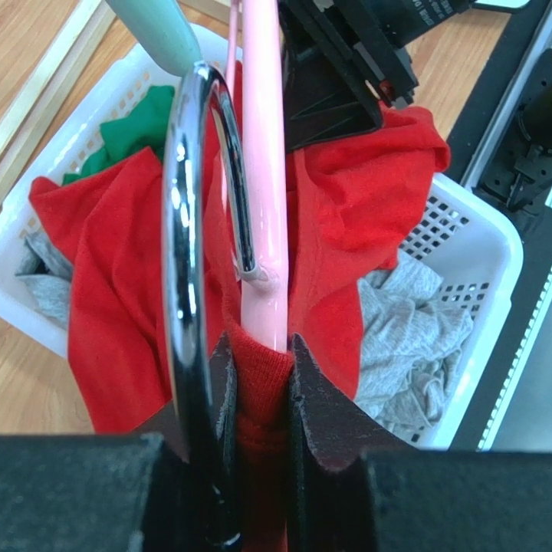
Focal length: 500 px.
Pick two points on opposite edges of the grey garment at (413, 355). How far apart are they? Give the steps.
True size: about 13.3 cm
Edges: (411, 428), (416, 261)
Apparent size = sqrt((416 - 411)^2 + (428 - 261)^2) = 167 px
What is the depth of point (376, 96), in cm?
27.0
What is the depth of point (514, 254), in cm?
39.1
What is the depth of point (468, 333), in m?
0.37
